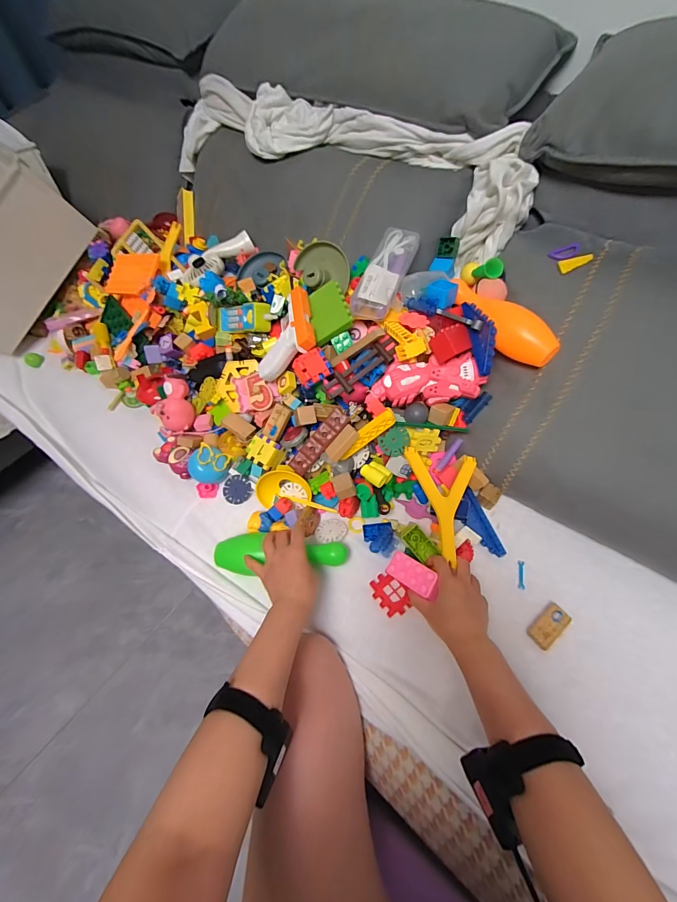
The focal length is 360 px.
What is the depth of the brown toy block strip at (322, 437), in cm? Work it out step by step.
Edge pixels: (343, 411), (294, 472)
Physical span ≈ 12.5 cm
Span in the image = √((343 - 294)² + (472 - 411)²) = 78 px
Distance from the camera = focal length · physical span / span in the image = 360 · 12.5 / 78 = 57.7 cm
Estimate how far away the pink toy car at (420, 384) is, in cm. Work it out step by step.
Edge pixels: (370, 393), (483, 379)
Physical span ≈ 18.1 cm
Span in the image = √((483 - 370)² + (393 - 379)²) = 114 px
Distance from the camera = focal length · physical span / span in the image = 360 · 18.1 / 114 = 57.2 cm
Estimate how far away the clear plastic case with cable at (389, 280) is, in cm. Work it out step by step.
Edge pixels: (405, 230), (362, 319)
Physical span ≈ 16.5 cm
Span in the image = √((405 - 362)² + (319 - 230)²) = 99 px
Distance from the camera = focal length · physical span / span in the image = 360 · 16.5 / 99 = 60.0 cm
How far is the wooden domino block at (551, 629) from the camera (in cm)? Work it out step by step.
Edge pixels: (563, 610), (534, 643)
Physical span ≈ 6.1 cm
Span in the image = √((563 - 534)² + (643 - 610)²) = 44 px
Distance from the camera = focal length · physical span / span in the image = 360 · 6.1 / 44 = 49.9 cm
